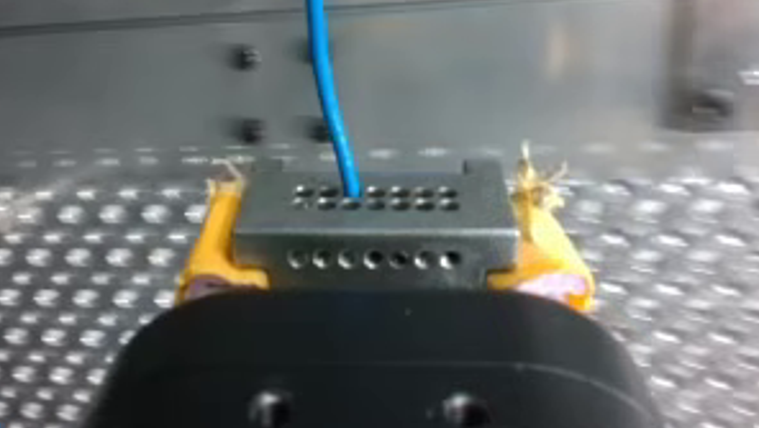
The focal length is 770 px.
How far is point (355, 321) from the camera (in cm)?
8.2
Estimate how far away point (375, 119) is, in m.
0.30
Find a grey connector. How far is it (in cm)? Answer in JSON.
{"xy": [370, 221], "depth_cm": 11.8}
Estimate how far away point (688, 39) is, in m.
0.27
